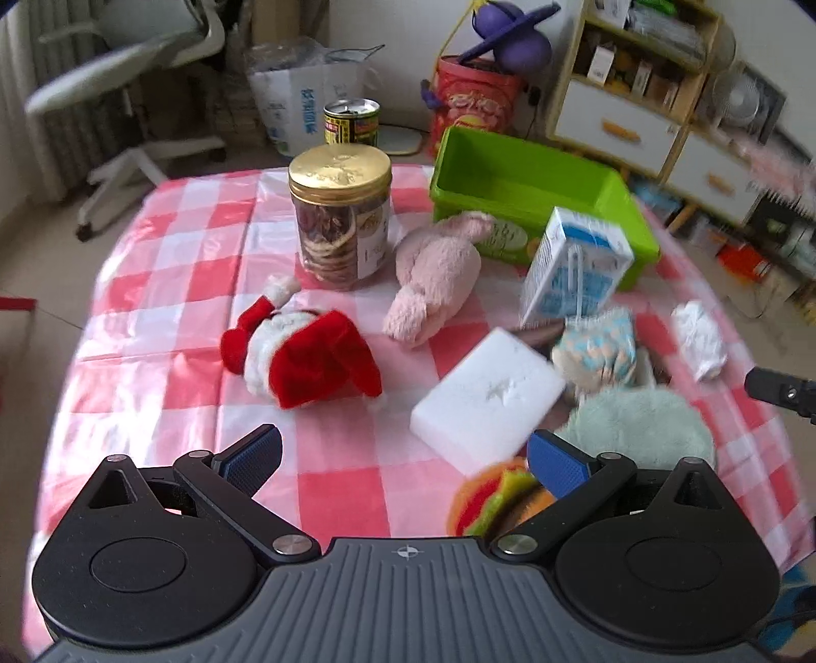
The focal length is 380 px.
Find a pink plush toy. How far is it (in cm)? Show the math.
Location: (437, 258)
Edge pixels: (396, 263), (472, 287)
Size in pixels = √((472 - 396)² + (287 - 263)²) = 80 px
Actual size ≈ 6.6 cm
Distance = focal length · actual size / size in pixels = 380 · 6.6 / 80 = 31.4 cm
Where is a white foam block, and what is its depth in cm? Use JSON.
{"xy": [480, 415], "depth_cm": 23.9}
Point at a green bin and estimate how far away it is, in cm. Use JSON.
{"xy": [508, 178], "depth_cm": 48.1}
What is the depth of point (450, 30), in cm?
92.9
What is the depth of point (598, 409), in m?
0.220
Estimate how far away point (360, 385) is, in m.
0.245
